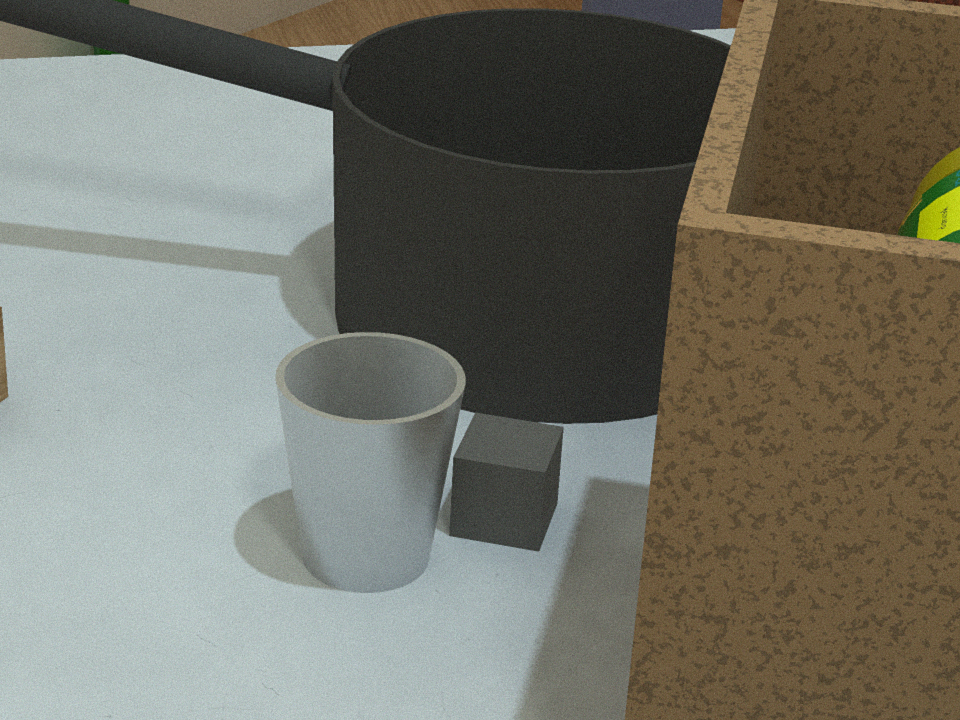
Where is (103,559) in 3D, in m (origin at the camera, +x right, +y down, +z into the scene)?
(-0.138, 0.073, 0.726)

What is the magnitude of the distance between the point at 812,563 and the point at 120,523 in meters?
0.322

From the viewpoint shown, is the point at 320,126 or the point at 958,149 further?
the point at 320,126

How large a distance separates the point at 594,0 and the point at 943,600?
2.138m

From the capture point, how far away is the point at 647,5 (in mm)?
2606

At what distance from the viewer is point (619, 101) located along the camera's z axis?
960 mm

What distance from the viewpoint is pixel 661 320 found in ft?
2.679

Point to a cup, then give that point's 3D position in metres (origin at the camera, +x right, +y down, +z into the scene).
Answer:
(368, 465), at (-0.038, 0.036, 0.681)

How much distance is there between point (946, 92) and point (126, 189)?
502mm

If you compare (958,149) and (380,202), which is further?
(380,202)

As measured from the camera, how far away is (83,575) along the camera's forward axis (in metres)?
0.717

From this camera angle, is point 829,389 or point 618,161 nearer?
point 829,389

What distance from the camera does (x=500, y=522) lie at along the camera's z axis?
74.3cm

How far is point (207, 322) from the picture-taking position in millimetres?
894

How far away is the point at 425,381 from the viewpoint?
72.6 centimetres

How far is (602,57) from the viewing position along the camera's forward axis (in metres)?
0.953

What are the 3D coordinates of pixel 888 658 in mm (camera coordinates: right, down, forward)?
(108, 79, 523)

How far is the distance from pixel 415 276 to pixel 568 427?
90 millimetres
